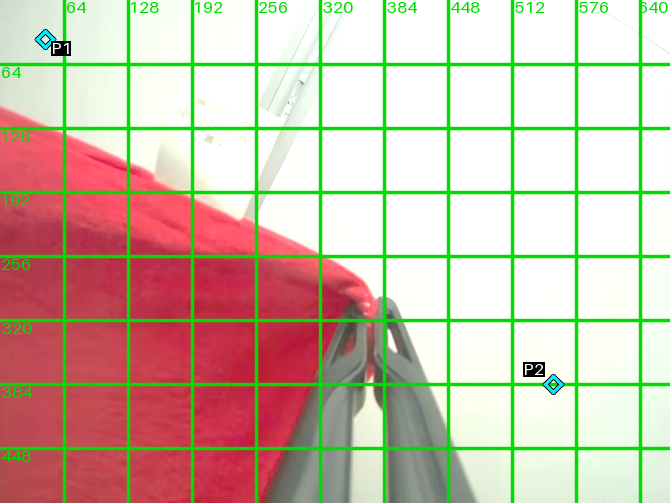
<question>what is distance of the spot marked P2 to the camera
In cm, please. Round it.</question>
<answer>49 cm.</answer>
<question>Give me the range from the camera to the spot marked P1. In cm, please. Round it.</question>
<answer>69 cm.</answer>
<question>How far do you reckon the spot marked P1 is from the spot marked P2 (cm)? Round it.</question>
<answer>109 cm.</answer>
